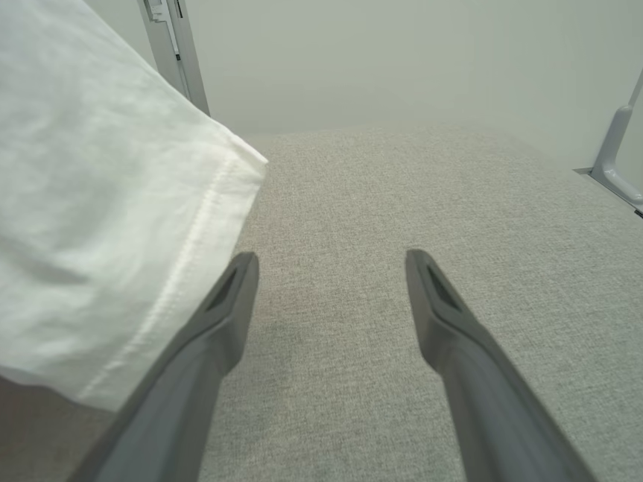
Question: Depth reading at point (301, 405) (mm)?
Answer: 179 mm.

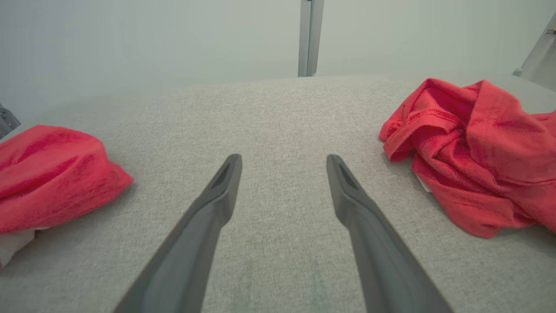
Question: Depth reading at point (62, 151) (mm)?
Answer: 185 mm.

